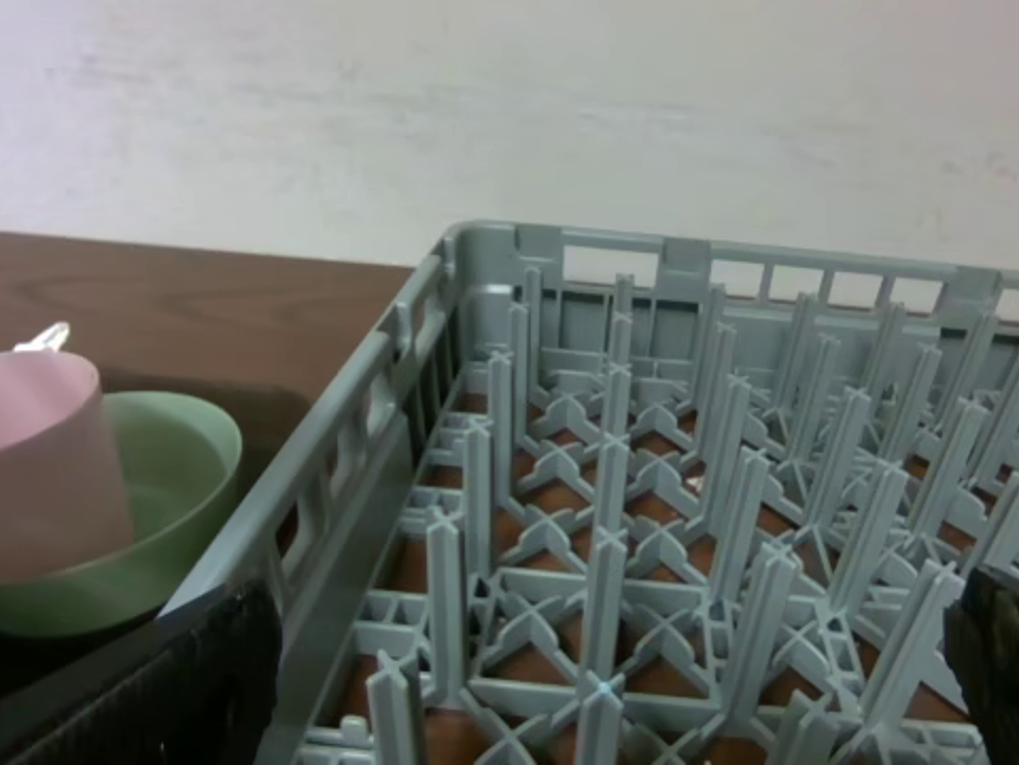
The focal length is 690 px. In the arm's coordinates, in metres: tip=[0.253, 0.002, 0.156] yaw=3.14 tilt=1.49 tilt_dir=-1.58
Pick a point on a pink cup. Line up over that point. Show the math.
Pink cup: at (30, 517)
Where the gripper would land: below the image
Error right in the image: about -0.198 m
Error up in the image: about 0.121 m
Image right, in the arm's axes = (cos(yaw), sin(yaw)) = (cos(3.14), sin(3.14)) = (-1.000, 0.002)
Image up, in the arm's axes = (-sin(yaw), cos(yaw)) = (-0.002, -1.000)
Move = error right * image right + error up * image up = -0.198 * (-1.000, 0.002) + 0.121 * (-0.002, -1.000) = (0.198, -0.121) m
Goal = tip + move = (0.253, 0.002) + (0.198, -0.121) = (0.451, -0.119) m
Length of the move = sqrt(0.198^2 + (-0.121)^2) = 0.232 m
Lined up before the move (within 0.02 m)? 0.232 >= 0.02, so no
